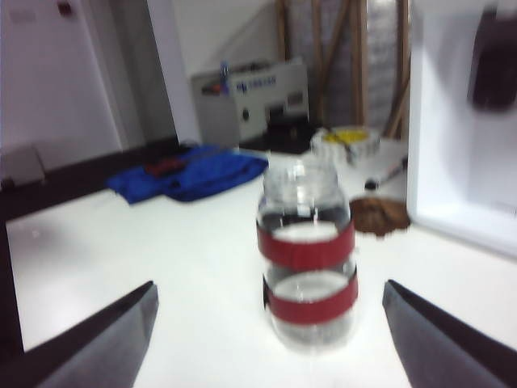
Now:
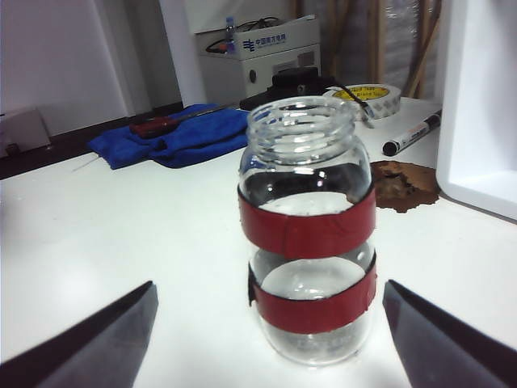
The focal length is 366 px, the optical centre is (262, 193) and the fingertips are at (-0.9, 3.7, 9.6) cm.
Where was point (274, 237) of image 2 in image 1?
[284, 256]
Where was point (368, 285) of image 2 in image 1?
[352, 289]
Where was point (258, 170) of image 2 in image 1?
[272, 210]
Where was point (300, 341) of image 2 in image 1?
[303, 334]
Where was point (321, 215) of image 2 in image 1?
[316, 240]
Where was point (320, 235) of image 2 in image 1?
[316, 254]
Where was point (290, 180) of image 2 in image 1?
[294, 216]
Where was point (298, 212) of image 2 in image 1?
[300, 238]
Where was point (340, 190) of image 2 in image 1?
[329, 222]
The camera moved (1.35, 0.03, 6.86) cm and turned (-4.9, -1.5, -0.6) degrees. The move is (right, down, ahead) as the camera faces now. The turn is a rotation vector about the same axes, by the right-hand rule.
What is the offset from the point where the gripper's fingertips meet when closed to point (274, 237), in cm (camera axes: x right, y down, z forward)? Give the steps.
Match in image 1: (284, 256)
Lens distortion: small
With the camera's turn undone = (284, 256) rotated by (4.9, 1.5, 0.6) degrees = (293, 225)
Shift in x = 293 - 274 = 19 px
Pixels from centre = 293 - 262 = 31 px
Depth = (focal length × move right - pixels from centre × move ahead) / shift = (366 × 1.35 - 31 × 6.86) / 19 = (494.1 - 212.66) / 19 = 281.44 / 19 = 14.8 cm
Right of the camera = (x - centre x) × depth / focal length = (274 - 262) × 14.8 / 366 = 0.5 cm
Down from the camera = (y - centre y) × depth / focal length = (237 - 193) × 14.8 / 366 = 1.8 cm
Offset = (right, down, depth) - fingertips = (0.5, 1.8, 14.8) - (-0.9, 3.7, 9.6) = (1.4, -1.9, 5.2) cm
Between the fingers? no
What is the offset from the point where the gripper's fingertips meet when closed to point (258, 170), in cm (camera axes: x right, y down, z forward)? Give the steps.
Match in image 1: (272, 210)
Lens distortion: small
With the camera's turn undone = (272, 210) rotated by (4.9, 1.5, 0.6) degrees = (282, 179)
Shift in x = 282 - 258 = 24 px
Pixels from centre = 282 - 262 = 20 px
Depth = (focal length × move right - pixels from centre × move ahead) / shift = (366 × 1.35 - 20 × 6.86) / 24 = (494.1 - 137.2) / 24 = 356.9 / 24 = 14.9 cm
Right of the camera = (x - centre x) × depth / focal length = (258 - 262) × 14.9 / 366 = -0.2 cm
Down from the camera = (y - centre y) × depth / focal length = (170 - 193) × 14.9 / 366 = -0.9 cm
Offset = (right, down, depth) - fingertips = (-0.2, -0.9, 14.9) - (-0.9, 3.7, 9.6) = (0.7, -4.6, 5.3) cm
Between the fingers? no
